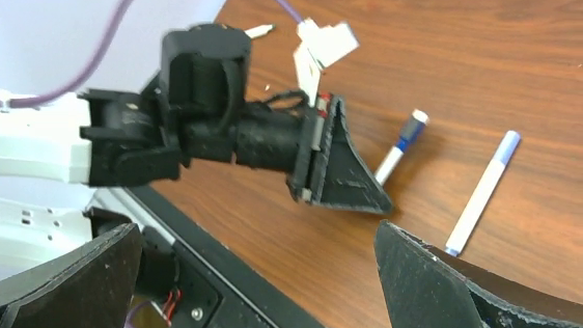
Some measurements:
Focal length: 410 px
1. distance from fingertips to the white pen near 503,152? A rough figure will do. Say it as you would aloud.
Thirty centimetres
